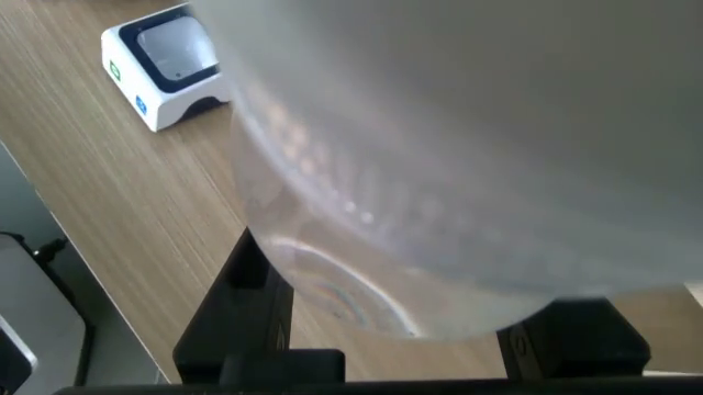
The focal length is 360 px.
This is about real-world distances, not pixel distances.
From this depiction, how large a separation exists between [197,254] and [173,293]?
43 mm

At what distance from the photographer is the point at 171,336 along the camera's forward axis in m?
0.329

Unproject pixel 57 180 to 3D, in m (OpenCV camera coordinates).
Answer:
(-0.275, -0.015, 0.333)

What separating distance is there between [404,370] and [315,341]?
118mm

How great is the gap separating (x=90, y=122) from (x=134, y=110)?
4.3 cm

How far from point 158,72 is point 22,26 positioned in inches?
6.30

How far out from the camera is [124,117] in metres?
0.381

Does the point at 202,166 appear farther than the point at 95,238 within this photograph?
Yes

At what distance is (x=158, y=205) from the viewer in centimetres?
36.4

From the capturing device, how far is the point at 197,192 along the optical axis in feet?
1.265

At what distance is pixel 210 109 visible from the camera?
422 mm

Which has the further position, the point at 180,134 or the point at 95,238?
the point at 180,134

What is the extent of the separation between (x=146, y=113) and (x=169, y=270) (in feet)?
0.540

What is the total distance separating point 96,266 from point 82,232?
0.035 m

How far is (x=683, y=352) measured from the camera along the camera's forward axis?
35.4 cm

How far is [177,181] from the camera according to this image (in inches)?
14.99

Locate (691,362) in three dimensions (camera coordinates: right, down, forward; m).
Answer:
(0.330, 0.161, 0.344)

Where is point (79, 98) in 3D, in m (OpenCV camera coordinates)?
(-0.281, -0.102, 0.368)

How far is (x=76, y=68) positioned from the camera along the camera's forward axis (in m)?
0.377

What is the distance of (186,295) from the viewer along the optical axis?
346 mm
